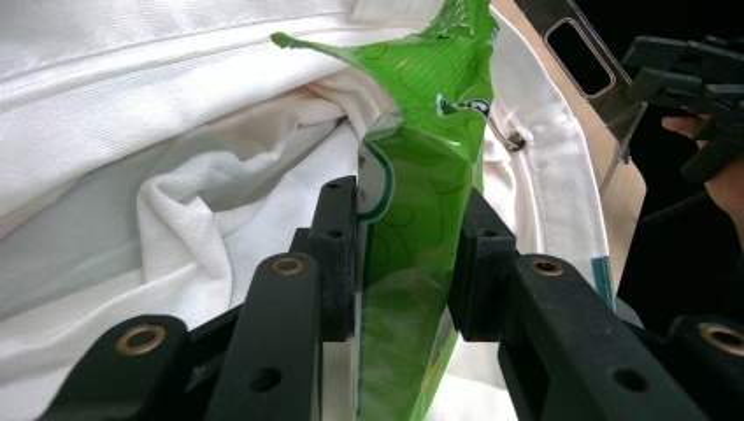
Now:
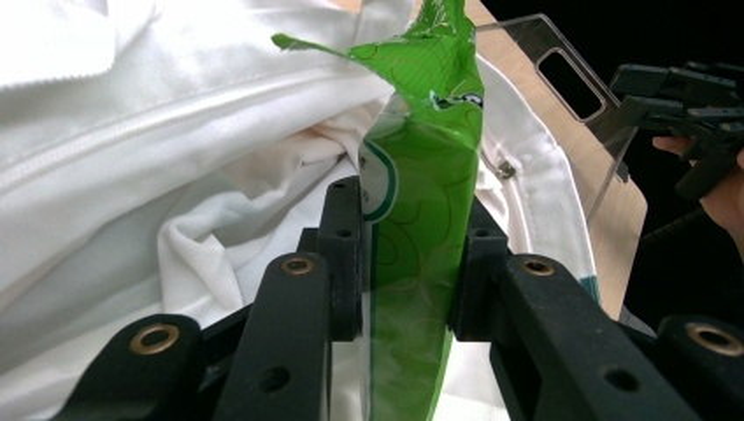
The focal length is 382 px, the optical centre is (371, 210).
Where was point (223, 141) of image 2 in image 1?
[212, 92]
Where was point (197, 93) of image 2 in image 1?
[182, 34]
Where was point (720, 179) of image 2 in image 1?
[727, 163]
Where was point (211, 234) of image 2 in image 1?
[197, 196]
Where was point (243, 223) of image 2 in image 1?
[233, 186]
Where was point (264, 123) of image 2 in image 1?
[258, 75]
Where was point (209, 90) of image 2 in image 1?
[196, 31]
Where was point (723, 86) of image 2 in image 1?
[742, 63]
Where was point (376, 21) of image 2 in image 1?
out of view
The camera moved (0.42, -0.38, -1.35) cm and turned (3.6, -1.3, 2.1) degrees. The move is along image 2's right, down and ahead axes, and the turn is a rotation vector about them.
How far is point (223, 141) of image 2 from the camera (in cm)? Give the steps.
Same point in image 1: (212, 92)
Lens distortion: small
Without the rotation = (212, 92) rotated by (-3.6, 1.3, -2.1) degrees = (221, 124)
Shift in y = 124 - 141 = -17 px
Pixels from centre = 124 - 210 = -86 px
Depth = (focal length * move down - pixels from centre * move ahead) / shift = (382 * (-0.38) - (-86) * (-1.35)) / (-17) = (-145.16 - 116.1) / (-17) = -261.26 / (-17) = 15.4 cm
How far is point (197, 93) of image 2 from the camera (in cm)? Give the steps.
Same point in image 1: (182, 34)
Lens distortion: small
Without the rotation = (182, 34) rotated by (-3.6, 1.3, -2.1) degrees = (192, 71)
Shift in y = 71 - 93 = -22 px
Pixels from centre = 71 - 210 = -139 px
Depth = (focal length * move down - pixels from centre * move ahead) / shift = (382 * (-0.38) - (-139) * (-1.35)) / (-22) = (-145.16 - 187.65) / (-22) = -332.81 / (-22) = 15.1 cm
